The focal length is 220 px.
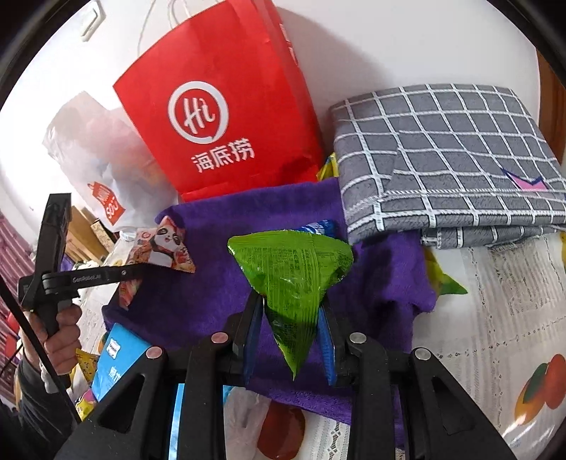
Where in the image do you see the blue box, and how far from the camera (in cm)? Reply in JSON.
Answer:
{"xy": [116, 357], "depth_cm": 12.2}

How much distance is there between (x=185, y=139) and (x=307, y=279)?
245 mm

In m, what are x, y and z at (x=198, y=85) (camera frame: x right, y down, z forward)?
(-0.097, -0.168, 0.178)

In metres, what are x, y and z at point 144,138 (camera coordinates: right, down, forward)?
(-0.205, -0.146, 0.238)

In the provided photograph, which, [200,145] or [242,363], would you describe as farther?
[200,145]

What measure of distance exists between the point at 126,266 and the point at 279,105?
24.6 centimetres

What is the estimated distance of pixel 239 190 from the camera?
28.5 centimetres

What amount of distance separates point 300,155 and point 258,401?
23.7 centimetres

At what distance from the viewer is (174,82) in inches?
6.86

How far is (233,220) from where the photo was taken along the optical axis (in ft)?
0.940

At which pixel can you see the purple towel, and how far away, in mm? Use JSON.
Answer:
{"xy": [212, 290], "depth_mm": 221}

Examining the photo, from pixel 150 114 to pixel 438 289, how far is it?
0.369 m

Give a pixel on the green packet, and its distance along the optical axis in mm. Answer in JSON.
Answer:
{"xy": [294, 276], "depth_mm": 99}

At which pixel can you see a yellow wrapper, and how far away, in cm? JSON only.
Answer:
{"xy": [327, 166], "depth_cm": 24.8}

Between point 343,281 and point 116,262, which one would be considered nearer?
point 343,281

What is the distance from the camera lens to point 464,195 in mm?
138

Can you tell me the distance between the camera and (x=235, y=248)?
4.20 inches

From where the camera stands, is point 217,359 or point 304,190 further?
point 304,190

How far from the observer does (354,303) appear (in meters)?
0.158

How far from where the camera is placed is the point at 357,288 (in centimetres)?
16.6

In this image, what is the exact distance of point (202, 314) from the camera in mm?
202
